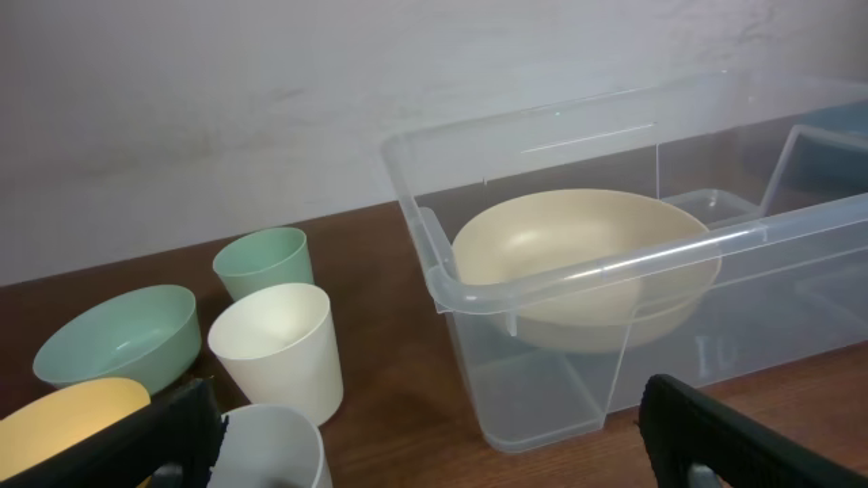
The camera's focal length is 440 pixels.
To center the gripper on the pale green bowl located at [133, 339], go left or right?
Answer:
Hmm, left.
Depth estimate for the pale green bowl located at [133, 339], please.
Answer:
Estimated at 415 millimetres.
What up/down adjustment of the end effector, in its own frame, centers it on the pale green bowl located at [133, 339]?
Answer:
Move 191 millimetres down.
